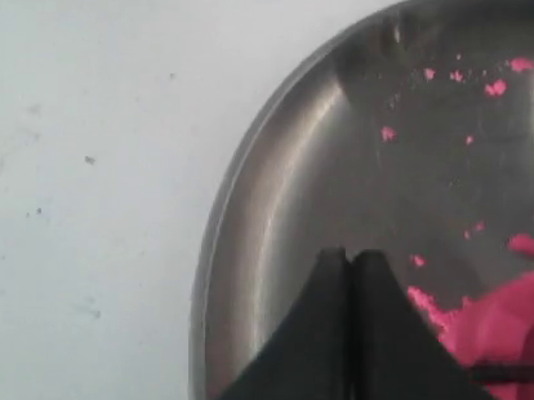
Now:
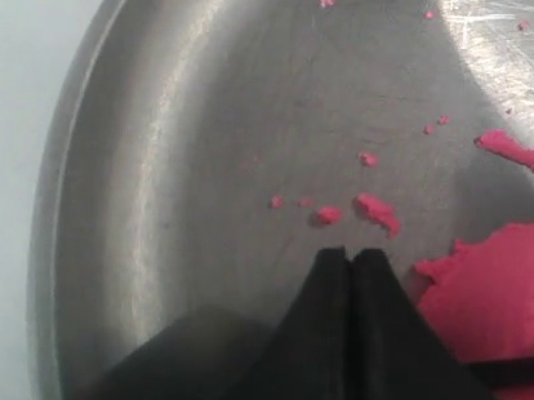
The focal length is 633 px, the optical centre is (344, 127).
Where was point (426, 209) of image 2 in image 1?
[462, 299]
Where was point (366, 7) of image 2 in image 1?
[419, 137]
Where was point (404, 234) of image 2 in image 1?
[444, 318]
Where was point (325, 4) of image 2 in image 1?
[387, 138]
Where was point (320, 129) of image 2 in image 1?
[381, 237]
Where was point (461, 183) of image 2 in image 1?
[492, 278]
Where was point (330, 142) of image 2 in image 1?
[389, 247]
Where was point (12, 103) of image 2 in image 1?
[174, 226]
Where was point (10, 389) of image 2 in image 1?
out of view
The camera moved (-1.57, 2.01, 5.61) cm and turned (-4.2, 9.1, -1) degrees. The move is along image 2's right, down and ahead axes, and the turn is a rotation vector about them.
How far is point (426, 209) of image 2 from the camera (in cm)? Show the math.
Same point in image 1: (462, 299)
Lens distortion: small
With the camera's turn undone = (462, 299) rotated by (4.2, -9.1, 1) degrees = (356, 249)
Shift in x = 356 − 426 = -70 px
Pixels from centre = 356 − 344 = 12 px
Depth = (focal length × move right − pixels from centre × move ahead) / shift = (633 × (-1.57) − 12 × 5.61) / (-70) = (-993.81 − 67.32) / (-70) = -1061.13 / (-70) = 15.2 cm
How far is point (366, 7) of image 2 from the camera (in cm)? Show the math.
Same point in image 1: (419, 137)
Lens distortion: small
With the camera's turn undone = (419, 137) rotated by (4.2, -9.1, 1) degrees = (318, 91)
Shift in y = 91 − 7 = 84 px
Pixels from centre = 91 − 127 = -36 px
Depth = (focal length × move down − pixels from centre × move ahead) / shift = (633 × 2.01 − (-36) × 5.61) / 84 = (1272.33 − (-201.96)) / 84 = 1474.29 / 84 = 17.6 cm
